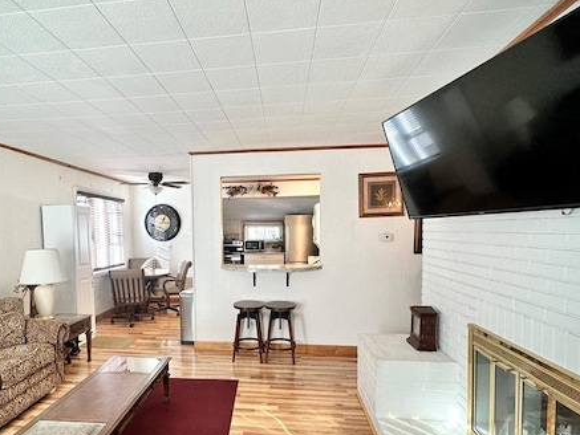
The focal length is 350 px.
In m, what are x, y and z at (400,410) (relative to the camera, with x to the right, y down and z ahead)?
(0.78, 1.41, 2.58)

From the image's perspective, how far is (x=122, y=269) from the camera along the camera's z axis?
5.93m

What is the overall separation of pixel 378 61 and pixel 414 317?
76.2 inches

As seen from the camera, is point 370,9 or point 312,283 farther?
point 312,283

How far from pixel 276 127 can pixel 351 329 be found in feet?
8.36

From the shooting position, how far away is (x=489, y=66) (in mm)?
1675

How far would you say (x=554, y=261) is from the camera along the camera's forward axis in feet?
5.70

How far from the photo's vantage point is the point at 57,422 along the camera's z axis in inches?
69.0

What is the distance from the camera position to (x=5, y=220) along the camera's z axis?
359cm

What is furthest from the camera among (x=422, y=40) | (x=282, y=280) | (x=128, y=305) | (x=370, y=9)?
(x=128, y=305)

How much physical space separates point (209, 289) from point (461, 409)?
2.92 metres

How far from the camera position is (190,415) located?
8.73 feet

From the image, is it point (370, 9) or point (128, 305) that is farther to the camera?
point (128, 305)

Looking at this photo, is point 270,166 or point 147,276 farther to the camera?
point 147,276

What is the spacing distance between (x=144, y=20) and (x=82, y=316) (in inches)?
129

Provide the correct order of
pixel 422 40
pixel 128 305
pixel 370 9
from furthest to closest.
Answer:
pixel 128 305 > pixel 422 40 > pixel 370 9

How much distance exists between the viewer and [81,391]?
7.03 ft

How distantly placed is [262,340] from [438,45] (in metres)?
3.28

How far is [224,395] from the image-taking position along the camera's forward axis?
3.04 m

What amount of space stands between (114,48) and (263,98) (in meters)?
1.16

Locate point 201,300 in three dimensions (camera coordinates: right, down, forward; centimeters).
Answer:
(-117, 108, 436)

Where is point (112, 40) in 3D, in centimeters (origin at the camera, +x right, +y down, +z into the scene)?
(-94, -92, 181)

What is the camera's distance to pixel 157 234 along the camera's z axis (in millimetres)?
7079
